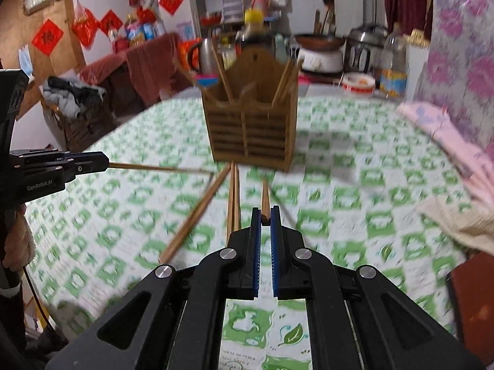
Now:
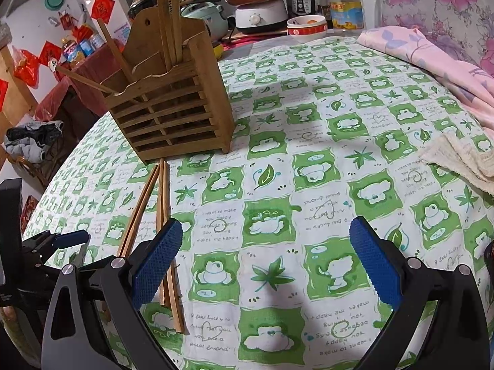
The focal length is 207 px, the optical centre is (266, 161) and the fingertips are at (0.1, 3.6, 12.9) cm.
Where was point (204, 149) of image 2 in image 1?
[270, 166]
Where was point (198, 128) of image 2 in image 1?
[273, 151]
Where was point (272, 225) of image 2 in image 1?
[315, 226]
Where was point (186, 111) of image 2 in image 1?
[270, 137]
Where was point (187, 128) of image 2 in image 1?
[265, 148]
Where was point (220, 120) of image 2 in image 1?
[290, 150]
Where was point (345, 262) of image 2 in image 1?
[356, 255]
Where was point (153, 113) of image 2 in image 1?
[244, 129]
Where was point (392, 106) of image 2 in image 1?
[407, 170]
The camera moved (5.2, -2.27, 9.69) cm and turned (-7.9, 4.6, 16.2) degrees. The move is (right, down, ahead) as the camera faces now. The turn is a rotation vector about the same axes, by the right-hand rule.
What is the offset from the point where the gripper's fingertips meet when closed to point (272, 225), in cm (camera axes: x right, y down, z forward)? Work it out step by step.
Match in image 1: (315, 226)
Lens distortion: small
With the camera's turn undone = (315, 226) rotated by (7.9, -4.6, -16.2) degrees = (308, 182)
Shift in y = 182 − 225 = -43 px
Pixels from centre = 182 − 161 = 21 px
Depth = (focal length × move down − pixels from centre × move ahead) / shift = (207 × (-2.27) − 21 × 9.69) / (-43) = (-469.89 − 203.49) / (-43) = -673.38 / (-43) = 15.7 cm
Right of the camera ≈ 0.5 cm
Down from the camera ≈ 5.0 cm
From the fingertips = (right, down, depth) − fingertips = (0.5, 5.0, 15.7) − (0.1, 3.6, 12.9) = (0.4, 1.4, 2.8) cm
Between the fingers? no
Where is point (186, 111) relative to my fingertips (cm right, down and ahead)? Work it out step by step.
Match in image 1: (270, 137)
Lens distortion: too large to triangulate
Depth ≈ 21.3 cm
Right of the camera ≈ -8.9 cm
Down from the camera ≈ -5.5 cm
From the fingertips = (right, down, depth) − fingertips = (-8.9, -5.5, 21.3) − (0.1, 3.6, 12.9) = (-9.0, -9.1, 8.4) cm
Between the fingers? no
